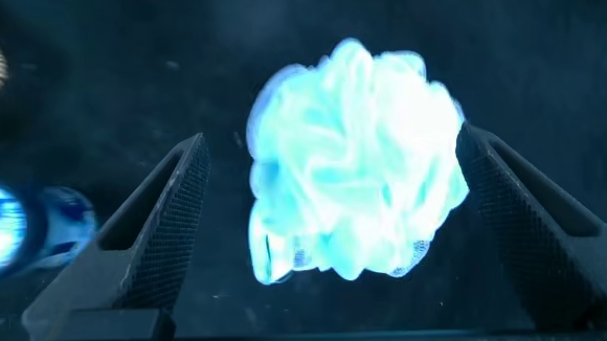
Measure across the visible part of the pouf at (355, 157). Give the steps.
Actual size: about 13.0 cm
Endpoints: (349, 39), (361, 272)
Size in the image = sqrt((361 - 349)^2 + (272 - 39)^2) = 233 px
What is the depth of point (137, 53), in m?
0.245
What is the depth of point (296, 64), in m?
0.270
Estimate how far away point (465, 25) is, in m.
0.314
